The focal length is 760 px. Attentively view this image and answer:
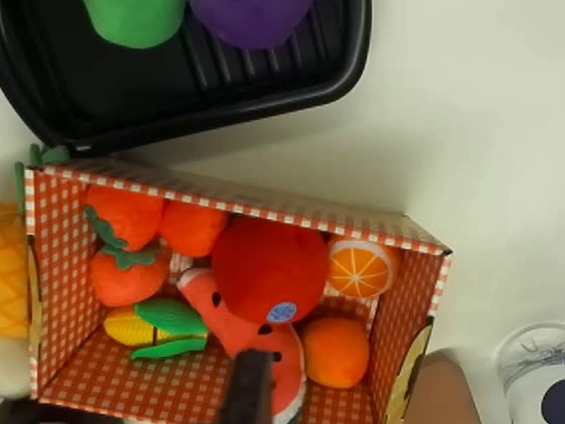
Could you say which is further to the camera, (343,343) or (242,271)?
(343,343)

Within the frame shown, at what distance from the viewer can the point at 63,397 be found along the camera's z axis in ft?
1.769

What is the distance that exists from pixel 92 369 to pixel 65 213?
0.122 metres

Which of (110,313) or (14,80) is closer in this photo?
(14,80)

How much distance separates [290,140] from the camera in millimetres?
555

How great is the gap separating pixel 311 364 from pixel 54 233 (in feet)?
0.668

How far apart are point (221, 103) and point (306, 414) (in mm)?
231

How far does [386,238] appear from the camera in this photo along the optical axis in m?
0.462

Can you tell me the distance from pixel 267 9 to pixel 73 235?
206 millimetres

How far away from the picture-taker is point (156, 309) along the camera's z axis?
1.818ft

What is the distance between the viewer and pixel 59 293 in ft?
1.753

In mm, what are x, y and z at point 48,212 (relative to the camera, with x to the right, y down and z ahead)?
(-150, 1, 503)

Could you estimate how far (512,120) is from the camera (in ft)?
1.743

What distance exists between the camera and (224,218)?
0.524 m

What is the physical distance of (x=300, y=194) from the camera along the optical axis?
56.9cm

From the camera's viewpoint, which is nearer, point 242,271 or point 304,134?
point 242,271

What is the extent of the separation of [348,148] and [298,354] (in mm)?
153

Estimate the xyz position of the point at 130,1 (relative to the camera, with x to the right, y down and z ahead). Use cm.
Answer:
(-8.9, -12.3, 47.0)

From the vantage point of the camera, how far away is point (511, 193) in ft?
1.810

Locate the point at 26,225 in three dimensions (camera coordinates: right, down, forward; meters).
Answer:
(-0.162, 0.009, 0.497)

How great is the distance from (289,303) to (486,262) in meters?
0.168
